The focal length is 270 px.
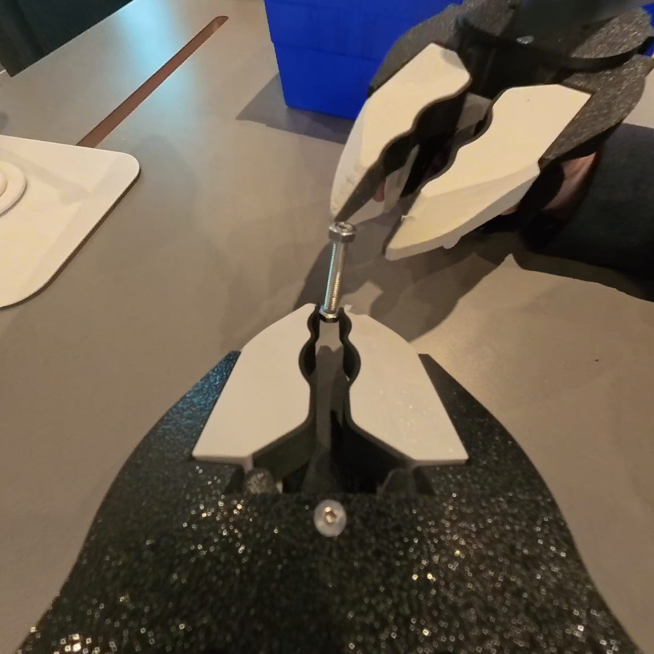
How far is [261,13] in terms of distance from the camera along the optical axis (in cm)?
41.8

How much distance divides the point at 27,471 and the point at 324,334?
0.167 metres

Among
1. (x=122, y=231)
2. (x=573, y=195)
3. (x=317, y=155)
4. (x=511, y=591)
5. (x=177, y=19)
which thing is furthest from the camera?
(x=177, y=19)

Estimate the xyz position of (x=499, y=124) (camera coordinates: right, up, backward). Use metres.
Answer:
(0.062, 0.073, -0.099)

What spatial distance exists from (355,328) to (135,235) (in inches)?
7.92

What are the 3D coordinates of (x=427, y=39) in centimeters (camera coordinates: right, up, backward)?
(4.4, 12.7, -12.1)

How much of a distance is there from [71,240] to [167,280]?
0.084 metres

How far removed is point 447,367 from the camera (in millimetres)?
163

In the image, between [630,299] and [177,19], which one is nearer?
[630,299]

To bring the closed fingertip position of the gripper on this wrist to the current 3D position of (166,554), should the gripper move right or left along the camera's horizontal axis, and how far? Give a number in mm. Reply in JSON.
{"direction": "left", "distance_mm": 27}

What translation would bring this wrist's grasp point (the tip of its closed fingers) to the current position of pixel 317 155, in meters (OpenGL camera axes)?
(-0.009, 0.151, -0.113)

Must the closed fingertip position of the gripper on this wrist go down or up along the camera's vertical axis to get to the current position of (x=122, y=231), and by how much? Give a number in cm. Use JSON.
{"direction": "up", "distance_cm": 6.5}

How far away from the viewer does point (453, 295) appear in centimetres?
18.6

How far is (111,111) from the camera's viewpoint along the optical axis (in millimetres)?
291

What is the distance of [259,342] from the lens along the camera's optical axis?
100 millimetres

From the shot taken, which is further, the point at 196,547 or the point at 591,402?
the point at 591,402

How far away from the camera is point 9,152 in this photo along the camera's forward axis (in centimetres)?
25.0

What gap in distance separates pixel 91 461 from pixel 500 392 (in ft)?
0.726

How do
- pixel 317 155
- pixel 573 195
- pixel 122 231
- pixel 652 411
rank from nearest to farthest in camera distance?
pixel 652 411 → pixel 573 195 → pixel 122 231 → pixel 317 155

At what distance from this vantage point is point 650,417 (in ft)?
0.491

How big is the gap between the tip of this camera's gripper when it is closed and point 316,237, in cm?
9.0

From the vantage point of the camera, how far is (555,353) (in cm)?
16.7

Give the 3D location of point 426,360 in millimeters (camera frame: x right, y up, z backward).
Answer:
(33, -11, -92)

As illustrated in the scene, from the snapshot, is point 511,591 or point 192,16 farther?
point 192,16

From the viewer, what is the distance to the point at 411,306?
183mm

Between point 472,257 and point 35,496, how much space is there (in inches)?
11.39

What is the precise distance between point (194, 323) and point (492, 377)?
185mm
